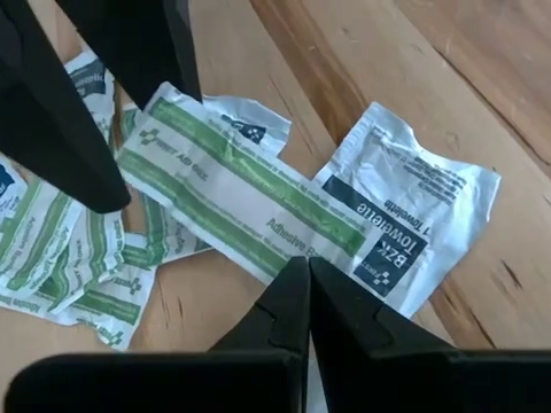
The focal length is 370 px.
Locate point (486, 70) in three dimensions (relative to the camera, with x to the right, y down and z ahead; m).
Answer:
(0.066, -0.042, 0.115)

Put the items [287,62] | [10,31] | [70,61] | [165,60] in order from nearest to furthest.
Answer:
[10,31] → [165,60] → [287,62] → [70,61]

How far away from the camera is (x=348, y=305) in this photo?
74mm

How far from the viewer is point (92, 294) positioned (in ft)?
0.462

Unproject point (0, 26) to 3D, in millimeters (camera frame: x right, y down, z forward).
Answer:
(-51, -33, 68)

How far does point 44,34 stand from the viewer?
74 mm

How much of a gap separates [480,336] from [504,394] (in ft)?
0.220

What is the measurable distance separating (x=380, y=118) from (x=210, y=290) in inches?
3.17

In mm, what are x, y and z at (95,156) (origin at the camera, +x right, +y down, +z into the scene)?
(-42, -12, 86)

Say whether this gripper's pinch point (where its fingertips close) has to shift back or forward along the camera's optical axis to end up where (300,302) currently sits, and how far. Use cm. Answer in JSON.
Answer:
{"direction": "back", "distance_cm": 3.4}

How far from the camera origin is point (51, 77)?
0.246 ft

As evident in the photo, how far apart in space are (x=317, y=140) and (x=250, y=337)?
8.3 cm

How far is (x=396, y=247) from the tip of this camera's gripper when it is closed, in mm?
26

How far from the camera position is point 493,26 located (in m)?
0.119

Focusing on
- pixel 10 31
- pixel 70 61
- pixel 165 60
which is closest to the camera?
pixel 10 31

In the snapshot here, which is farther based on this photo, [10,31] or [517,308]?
[517,308]

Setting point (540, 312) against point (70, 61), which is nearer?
point (540, 312)

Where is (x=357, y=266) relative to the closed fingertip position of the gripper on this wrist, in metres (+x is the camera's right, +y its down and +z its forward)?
(0.014, -0.001, -0.001)

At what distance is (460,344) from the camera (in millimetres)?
96

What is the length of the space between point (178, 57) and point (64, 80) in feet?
0.138

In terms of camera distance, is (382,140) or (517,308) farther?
(382,140)

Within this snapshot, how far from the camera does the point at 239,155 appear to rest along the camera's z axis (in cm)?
11.5

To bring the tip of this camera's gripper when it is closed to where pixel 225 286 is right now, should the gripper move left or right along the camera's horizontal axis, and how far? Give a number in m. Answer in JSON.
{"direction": "left", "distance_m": 0.027}

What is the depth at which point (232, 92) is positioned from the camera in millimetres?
150

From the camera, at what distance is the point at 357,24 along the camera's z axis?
0.138 m

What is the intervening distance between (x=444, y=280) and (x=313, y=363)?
0.043 meters
